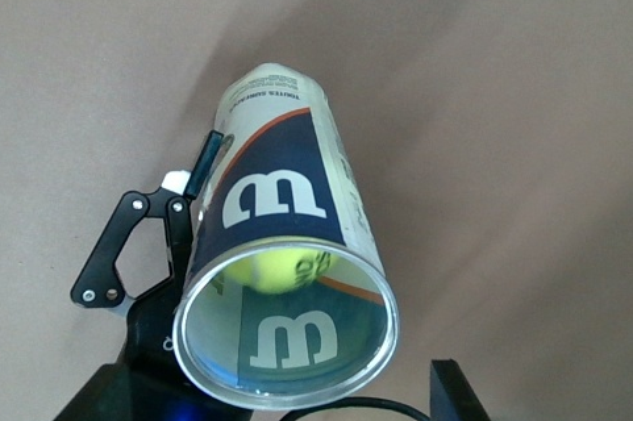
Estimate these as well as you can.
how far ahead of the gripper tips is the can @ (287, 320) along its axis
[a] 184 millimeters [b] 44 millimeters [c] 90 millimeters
b

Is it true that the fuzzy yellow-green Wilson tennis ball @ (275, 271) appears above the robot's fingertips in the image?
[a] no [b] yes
b

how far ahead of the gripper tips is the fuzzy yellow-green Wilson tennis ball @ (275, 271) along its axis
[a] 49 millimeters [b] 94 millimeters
a

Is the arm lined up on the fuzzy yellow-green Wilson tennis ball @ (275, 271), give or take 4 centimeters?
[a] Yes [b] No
a

